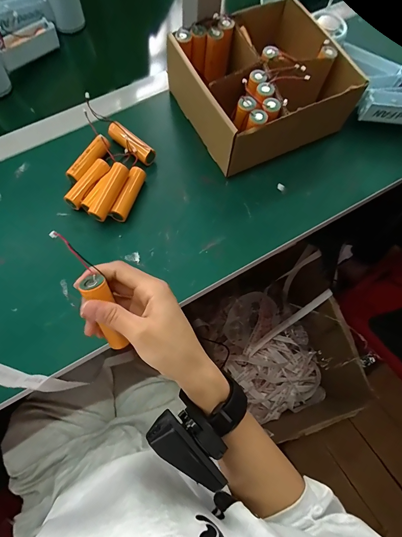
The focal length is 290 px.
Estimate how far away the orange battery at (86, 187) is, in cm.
37.8
